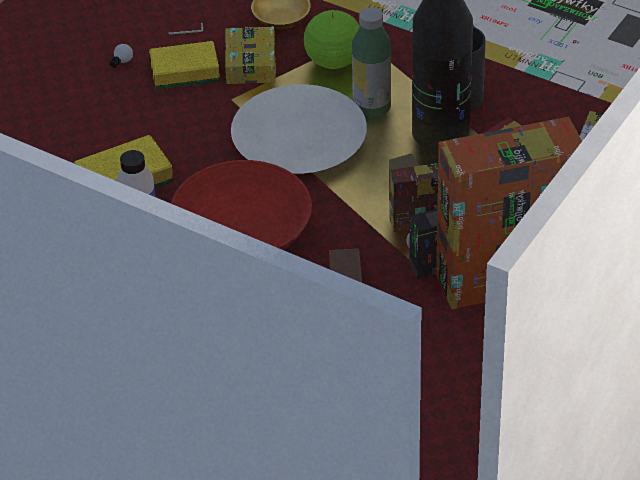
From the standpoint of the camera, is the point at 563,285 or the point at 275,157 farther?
the point at 275,157

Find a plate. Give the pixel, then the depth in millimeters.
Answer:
(299, 128), 2745 millimeters

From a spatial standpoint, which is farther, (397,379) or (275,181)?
(275,181)

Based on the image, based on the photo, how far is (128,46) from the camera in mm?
2849

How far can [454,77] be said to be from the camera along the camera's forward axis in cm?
263.0

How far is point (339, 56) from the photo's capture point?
279.5 centimetres

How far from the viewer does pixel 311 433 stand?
2.001m

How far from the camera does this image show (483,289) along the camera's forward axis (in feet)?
8.183

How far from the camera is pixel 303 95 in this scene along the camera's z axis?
278.2 centimetres

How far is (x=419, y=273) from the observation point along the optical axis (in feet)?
8.326

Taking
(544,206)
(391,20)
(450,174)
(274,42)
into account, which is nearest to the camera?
(544,206)

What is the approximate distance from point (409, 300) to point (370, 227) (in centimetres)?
13.7

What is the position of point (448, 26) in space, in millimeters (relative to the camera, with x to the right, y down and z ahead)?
(160, -266, 2578)

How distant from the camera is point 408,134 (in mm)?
2737

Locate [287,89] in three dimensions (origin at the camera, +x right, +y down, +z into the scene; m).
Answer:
(-0.044, -0.202, 2.787)

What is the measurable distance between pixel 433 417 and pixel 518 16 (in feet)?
6.976

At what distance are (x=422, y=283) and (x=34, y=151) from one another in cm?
69.5

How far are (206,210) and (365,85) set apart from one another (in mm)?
283
